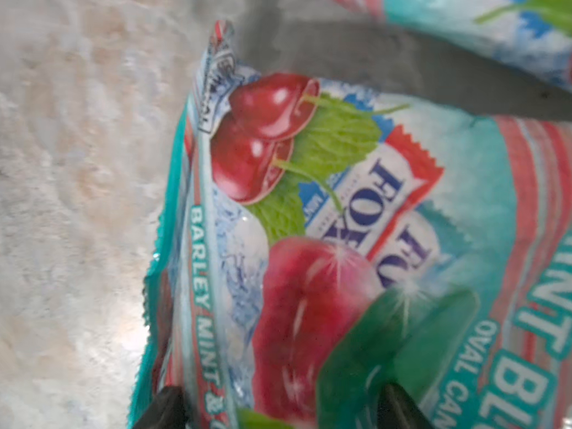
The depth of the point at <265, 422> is 8.2 centimetres.
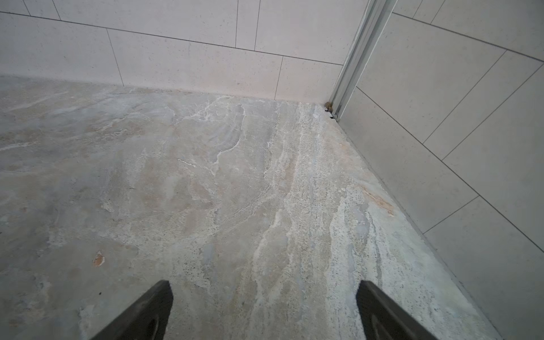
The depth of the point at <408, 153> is 32.0 centimetres.
